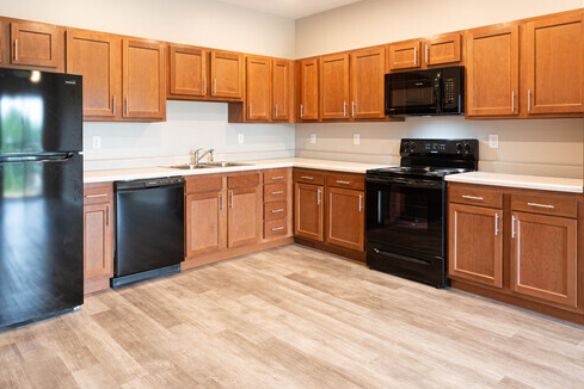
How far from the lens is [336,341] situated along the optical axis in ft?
9.01

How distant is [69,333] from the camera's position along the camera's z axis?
298cm

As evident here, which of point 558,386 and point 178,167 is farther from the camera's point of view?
point 178,167

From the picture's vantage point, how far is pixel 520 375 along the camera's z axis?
2.28m

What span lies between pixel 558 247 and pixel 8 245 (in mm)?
3470

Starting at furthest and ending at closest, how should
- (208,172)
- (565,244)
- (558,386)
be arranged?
1. (208,172)
2. (565,244)
3. (558,386)

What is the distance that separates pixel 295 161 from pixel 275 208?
61cm

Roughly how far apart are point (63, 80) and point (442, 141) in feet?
9.93

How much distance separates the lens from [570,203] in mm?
2778

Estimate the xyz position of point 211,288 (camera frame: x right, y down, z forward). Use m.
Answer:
(-0.63, 0.74, 3.75)

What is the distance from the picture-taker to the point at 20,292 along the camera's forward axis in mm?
3055

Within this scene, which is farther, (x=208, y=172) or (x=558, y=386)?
(x=208, y=172)

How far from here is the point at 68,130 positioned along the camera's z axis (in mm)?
3163

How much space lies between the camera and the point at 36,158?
3070mm

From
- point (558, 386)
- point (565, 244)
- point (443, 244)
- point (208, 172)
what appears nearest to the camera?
point (558, 386)

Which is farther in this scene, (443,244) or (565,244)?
(443,244)

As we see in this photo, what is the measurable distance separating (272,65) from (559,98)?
9.81ft

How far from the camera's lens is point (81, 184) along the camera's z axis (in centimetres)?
326

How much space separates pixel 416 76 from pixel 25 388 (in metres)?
3.47

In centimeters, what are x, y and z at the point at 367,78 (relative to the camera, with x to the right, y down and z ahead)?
(75, -116, 445)

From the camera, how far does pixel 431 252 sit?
11.8 feet

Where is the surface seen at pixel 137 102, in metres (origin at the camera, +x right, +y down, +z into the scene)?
(-1.34, -0.81, 4.08)

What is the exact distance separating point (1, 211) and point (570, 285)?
3573mm
